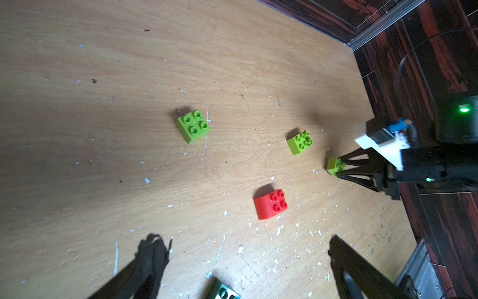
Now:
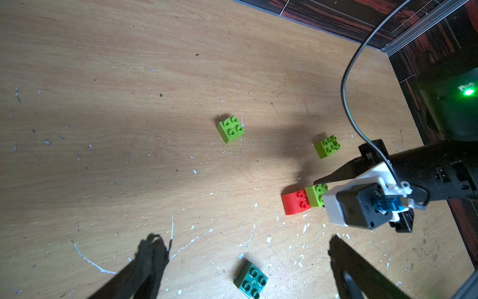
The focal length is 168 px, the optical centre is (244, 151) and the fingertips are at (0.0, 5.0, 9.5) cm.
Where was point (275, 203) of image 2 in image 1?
[247, 208]
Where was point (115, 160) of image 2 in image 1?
[18, 174]
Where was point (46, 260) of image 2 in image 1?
out of view
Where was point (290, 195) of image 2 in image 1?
[263, 198]
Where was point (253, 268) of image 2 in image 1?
[223, 289]
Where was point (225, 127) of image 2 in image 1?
[185, 124]
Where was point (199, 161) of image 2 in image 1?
[153, 166]
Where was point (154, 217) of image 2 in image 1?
[88, 247]
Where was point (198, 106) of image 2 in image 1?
[149, 97]
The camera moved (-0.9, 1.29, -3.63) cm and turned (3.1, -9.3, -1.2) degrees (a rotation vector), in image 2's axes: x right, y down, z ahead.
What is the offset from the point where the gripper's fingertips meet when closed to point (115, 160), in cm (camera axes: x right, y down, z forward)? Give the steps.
In image 1: (18, 174)
Lens distortion: small
Without the rotation = (18, 174) rotated by (-3.1, 9.3, 1.2) degrees = (80, 175)
Parallax in x = 80 - 115 = -35 px
Pixels from centre = 80 - 244 = -164 px
Depth = (focal length * move right - pixels from centre * move ahead) / parallax = (168 * (-0.9) - (-164) * (-3.63)) / (-35) = (-151.2 - 595.32) / (-35) = -746.52 / (-35) = 21.3 cm
Right of the camera: about -16.5 cm
Down from the camera: about 1.1 cm
Offset = (right, down, depth) - fingertips = (-16.5, 1.1, 21.3) - (0.0, 5.0, 9.5) = (-16.5, -3.9, 11.8) cm
If I closed now, would that point be between the fingertips? no
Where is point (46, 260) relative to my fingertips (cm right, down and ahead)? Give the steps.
In image 1: out of view, so can't triangulate
Depth by eye: about 17.0 cm
Right of the camera: about -20.2 cm
Down from the camera: about 10.4 cm
Offset = (right, down, depth) - fingertips = (-20.2, 10.4, 17.0) - (0.0, 5.0, 9.5) = (-20.2, 5.4, 7.5) cm
If I closed now, would that point be between the fingertips? no
